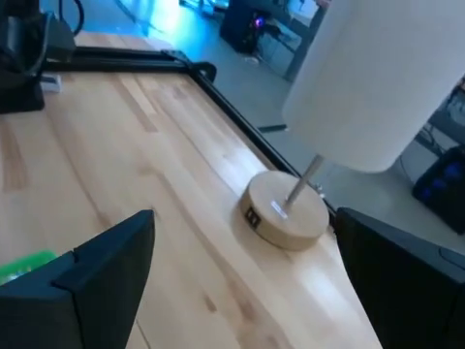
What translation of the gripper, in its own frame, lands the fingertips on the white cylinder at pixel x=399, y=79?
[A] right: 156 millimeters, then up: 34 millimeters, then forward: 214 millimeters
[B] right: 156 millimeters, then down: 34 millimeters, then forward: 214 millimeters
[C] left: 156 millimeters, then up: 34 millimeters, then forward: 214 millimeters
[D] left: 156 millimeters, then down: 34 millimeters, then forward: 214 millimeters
[A] right: 156 millimeters, then up: 34 millimeters, then forward: 214 millimeters
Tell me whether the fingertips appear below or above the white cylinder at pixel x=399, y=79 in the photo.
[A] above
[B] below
[B] below
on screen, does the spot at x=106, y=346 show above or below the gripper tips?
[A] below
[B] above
[A] below
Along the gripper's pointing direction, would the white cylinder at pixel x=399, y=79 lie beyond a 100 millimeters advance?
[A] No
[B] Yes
[B] Yes
